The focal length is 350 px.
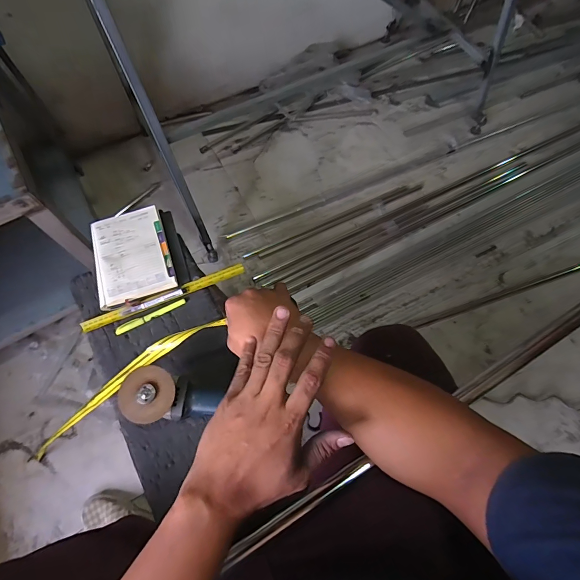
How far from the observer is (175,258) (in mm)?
747

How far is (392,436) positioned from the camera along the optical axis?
36.4 cm

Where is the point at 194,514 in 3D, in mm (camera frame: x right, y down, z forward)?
(-81, 191, 299)

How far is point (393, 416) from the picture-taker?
36.4 centimetres

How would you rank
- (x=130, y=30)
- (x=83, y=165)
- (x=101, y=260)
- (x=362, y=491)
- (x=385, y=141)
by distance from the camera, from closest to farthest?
(x=362, y=491) < (x=101, y=260) < (x=130, y=30) < (x=83, y=165) < (x=385, y=141)

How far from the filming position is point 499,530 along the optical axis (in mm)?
293

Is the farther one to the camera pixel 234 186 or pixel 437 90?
pixel 437 90

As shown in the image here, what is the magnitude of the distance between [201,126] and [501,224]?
3.497ft

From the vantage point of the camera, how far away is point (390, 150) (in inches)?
57.45

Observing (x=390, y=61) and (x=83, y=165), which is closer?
(x=83, y=165)

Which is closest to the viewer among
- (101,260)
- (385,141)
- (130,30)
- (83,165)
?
(101,260)

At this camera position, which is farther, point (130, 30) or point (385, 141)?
point (385, 141)

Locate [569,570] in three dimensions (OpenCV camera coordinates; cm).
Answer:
(18.6, 18.7, 23.5)

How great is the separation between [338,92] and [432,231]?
0.696m

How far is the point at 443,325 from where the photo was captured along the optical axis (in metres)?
1.094

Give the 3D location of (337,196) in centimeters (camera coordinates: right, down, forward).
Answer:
(16.7, -33.1, 124.3)

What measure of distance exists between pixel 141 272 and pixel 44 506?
2.424 feet

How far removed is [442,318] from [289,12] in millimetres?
1205

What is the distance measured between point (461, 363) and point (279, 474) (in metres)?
0.919

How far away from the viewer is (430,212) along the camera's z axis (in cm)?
125.9

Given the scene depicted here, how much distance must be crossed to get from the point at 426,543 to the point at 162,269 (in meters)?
0.618

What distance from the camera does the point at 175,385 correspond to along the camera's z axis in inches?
22.73

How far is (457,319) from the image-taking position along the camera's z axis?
1096mm
